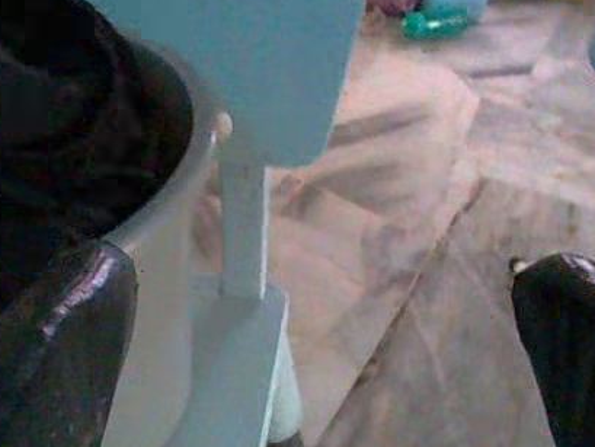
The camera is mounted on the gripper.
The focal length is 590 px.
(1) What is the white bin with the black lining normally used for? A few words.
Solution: Holding trash
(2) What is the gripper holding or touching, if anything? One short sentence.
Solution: There is nothing held between the gripper's fingers, though the left one may be touching the white bin.
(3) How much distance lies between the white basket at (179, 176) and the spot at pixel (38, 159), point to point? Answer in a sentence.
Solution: The distance is about 7.9 cm.
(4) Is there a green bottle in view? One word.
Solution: Yes
